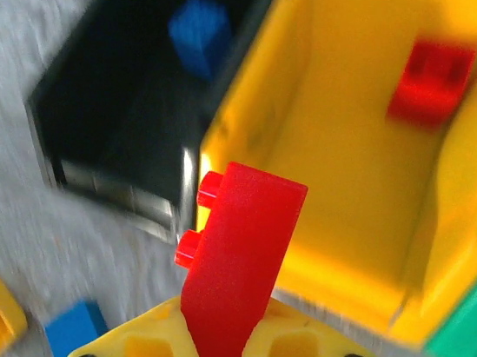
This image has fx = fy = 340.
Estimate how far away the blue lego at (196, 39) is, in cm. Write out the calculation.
Real size ≈ 5.2 cm
Edge pixels: (183, 66), (215, 3)
Size in pixels = √((215 - 183)² + (66 - 3)²) = 71 px
Depth = focal length · real size / size in pixels = 340 · 5.2 / 71 = 24.9 cm
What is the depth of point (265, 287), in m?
0.075
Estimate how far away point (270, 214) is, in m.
0.076
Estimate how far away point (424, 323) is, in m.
0.148
